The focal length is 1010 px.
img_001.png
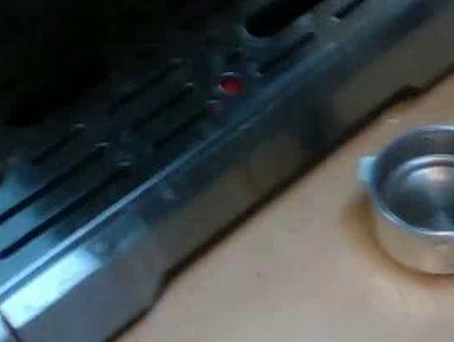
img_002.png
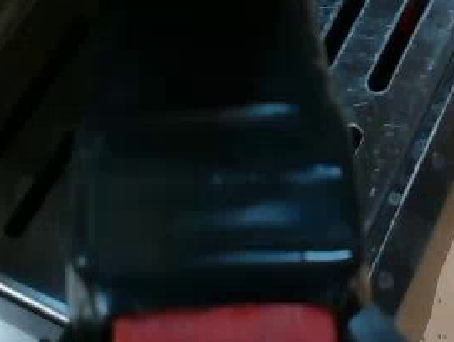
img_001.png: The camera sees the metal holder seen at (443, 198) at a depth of 45 cm.
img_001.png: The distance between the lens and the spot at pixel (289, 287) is 45 cm.
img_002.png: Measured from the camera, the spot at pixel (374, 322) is 11 cm away.
